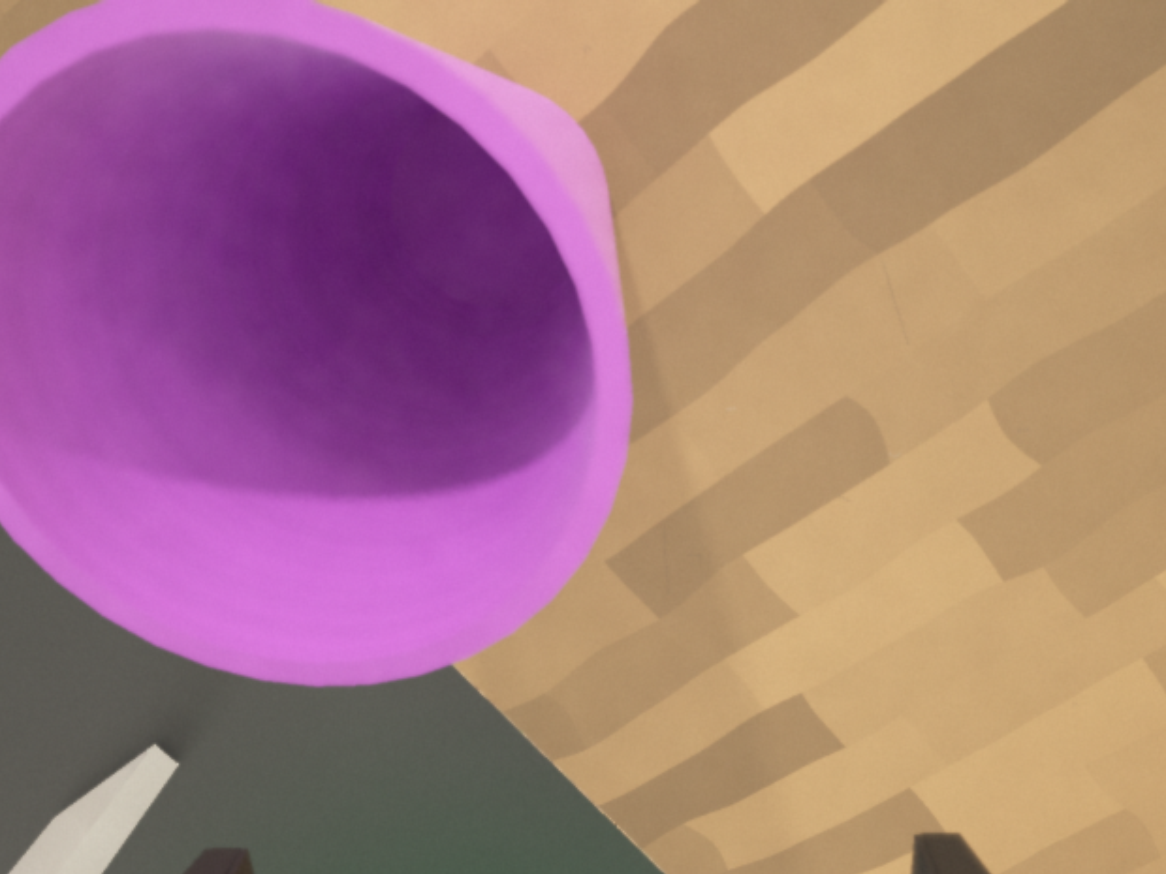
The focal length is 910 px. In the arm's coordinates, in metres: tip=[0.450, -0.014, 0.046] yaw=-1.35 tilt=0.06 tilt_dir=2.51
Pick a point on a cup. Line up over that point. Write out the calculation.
Cup: at (275, 333)
Going straight down, the gripper lands at: (628, 475)
Error right in the image ≈ -0.048 m
Error up in the image ≈ 0.052 m
Image right, in the arm's axes = (cos(yaw), sin(yaw)) = (cos(-1.35), sin(-1.35)) = (0.219, -0.976)
Image up, in the arm's axes = (-sin(yaw), cos(yaw)) = (0.976, 0.219)
Move = error right * image right + error up * image up = -0.048 * (0.219, -0.976) + 0.052 * (0.976, 0.219) = (0.040, 0.058) m
New position = tip + move = (0.450, -0.014) + (0.040, 0.058) = (0.490, 0.044) m
Distance to move = sqrt(0.040^2 + 0.058^2) = 0.070 m
Lined up already (within 0.02 m)? 0.070 >= 0.02, so no
